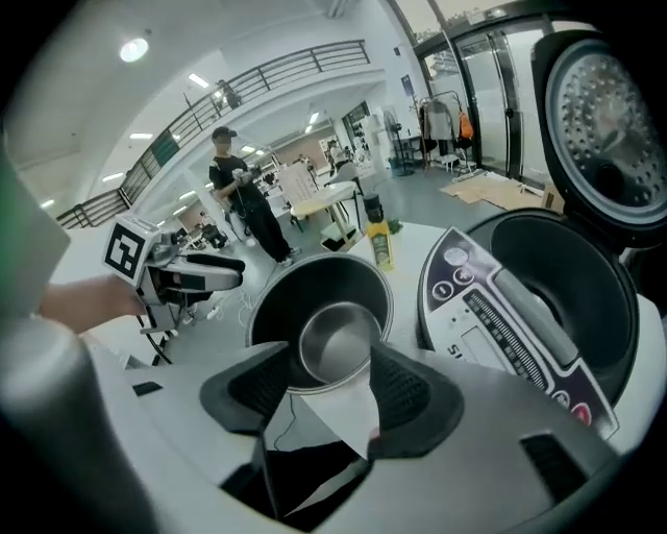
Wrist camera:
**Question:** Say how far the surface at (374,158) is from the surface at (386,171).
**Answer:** Approximately 0.93 metres.

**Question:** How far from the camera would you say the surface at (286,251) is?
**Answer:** Somewhere near 2.06 metres.

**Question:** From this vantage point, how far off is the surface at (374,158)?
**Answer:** I'd estimate 4.10 metres.

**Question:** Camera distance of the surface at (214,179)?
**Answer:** 1.17 metres from the camera.

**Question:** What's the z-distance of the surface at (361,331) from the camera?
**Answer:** 0.31 metres or so.

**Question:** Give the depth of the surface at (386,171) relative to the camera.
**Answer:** 3.60 metres, roughly.

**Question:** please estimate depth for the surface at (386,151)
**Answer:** The camera is 3.57 metres from the surface at (386,151).

